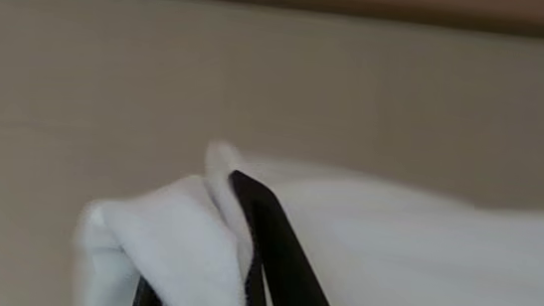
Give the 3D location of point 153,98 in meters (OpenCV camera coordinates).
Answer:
(-0.181, -0.083, 0.976)

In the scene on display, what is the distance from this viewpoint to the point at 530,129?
1.036 metres

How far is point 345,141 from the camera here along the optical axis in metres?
1.007

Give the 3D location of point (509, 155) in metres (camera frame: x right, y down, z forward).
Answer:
(0.338, 0.007, 1.017)

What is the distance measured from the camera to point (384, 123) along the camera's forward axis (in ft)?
3.381

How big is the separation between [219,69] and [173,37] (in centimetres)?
8.9

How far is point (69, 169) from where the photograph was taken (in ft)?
2.947

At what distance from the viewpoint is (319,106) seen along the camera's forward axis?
1.027 m

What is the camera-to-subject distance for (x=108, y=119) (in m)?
0.945

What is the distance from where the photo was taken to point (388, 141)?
1019 mm

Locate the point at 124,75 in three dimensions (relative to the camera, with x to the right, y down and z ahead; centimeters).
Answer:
(-22.7, -12.0, 98.2)

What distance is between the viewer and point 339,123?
101.9 centimetres

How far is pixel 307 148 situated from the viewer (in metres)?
0.992
